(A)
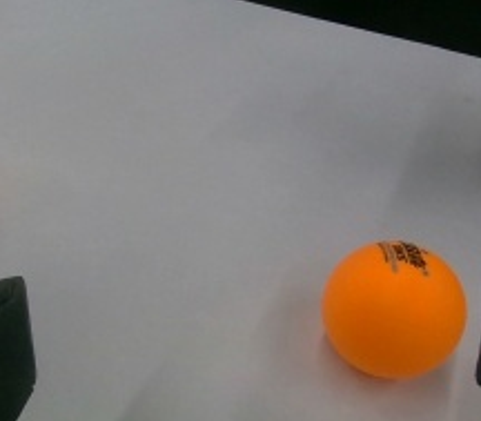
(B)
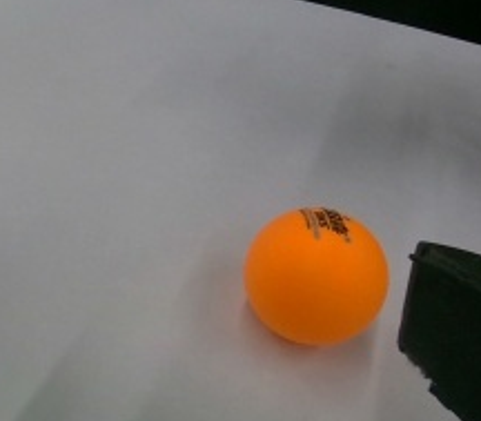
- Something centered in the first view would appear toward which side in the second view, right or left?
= left
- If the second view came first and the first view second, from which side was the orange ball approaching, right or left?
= left
